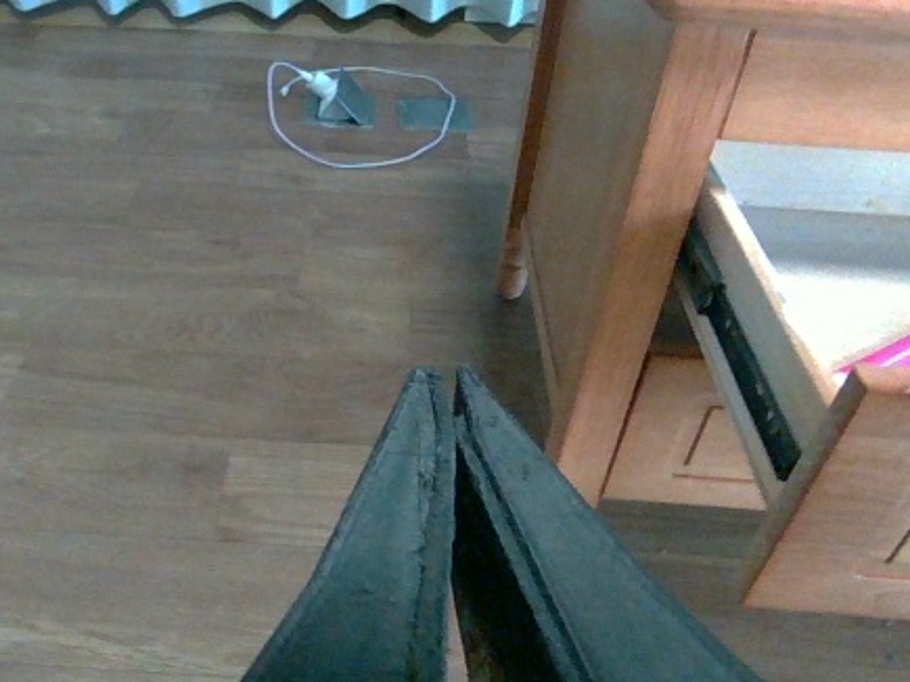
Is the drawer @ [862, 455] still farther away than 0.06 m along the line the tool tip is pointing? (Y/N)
Y
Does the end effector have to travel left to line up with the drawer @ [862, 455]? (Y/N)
N
